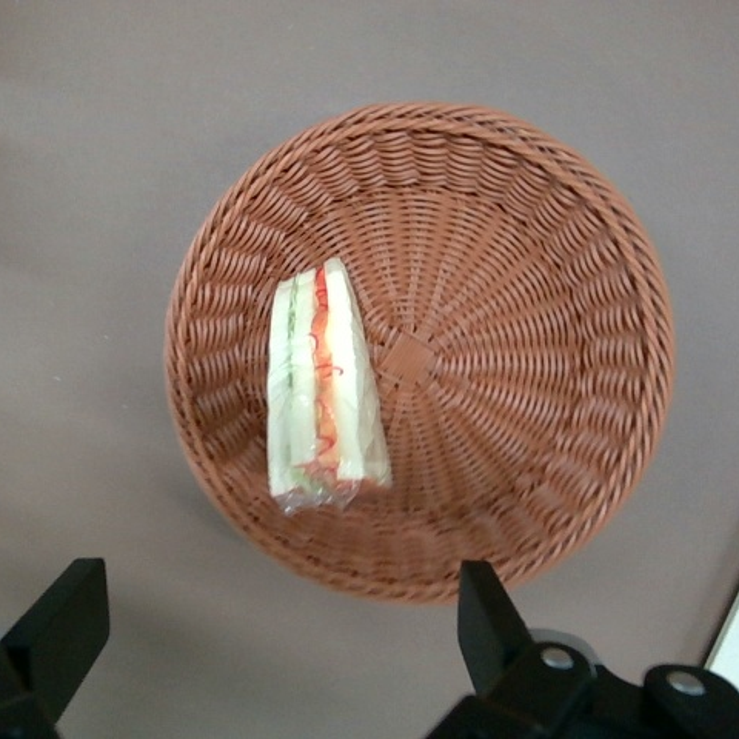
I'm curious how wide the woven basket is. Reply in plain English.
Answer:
The physical width of the woven basket comes out to 29.0 cm.
